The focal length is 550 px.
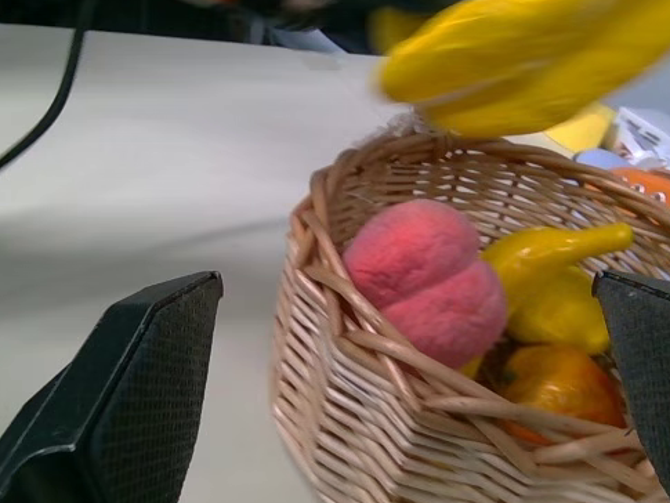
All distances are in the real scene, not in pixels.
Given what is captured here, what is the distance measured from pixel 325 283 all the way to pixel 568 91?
0.307 ft

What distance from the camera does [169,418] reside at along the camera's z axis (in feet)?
0.24

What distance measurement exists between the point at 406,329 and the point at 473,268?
0.04m

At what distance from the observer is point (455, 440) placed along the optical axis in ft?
0.51

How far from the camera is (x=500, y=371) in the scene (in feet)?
0.88

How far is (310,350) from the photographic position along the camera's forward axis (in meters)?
0.20

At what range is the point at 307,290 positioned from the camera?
0.19 m

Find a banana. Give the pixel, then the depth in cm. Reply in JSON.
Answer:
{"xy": [550, 252], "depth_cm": 26.1}

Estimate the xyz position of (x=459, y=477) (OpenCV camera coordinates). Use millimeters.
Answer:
(38, 69, 162)

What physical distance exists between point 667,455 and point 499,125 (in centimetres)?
9.8

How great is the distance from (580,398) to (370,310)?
0.13 meters

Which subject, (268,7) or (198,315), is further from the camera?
(268,7)

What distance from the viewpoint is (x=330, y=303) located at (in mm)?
180

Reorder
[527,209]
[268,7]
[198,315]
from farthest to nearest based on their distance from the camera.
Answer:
[527,209] > [268,7] > [198,315]

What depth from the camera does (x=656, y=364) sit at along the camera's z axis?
0.08 metres

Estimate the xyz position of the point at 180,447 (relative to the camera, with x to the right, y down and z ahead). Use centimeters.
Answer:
(-2.2, 2.8, 7.9)

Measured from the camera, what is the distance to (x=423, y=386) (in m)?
0.16

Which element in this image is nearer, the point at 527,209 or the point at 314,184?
the point at 314,184
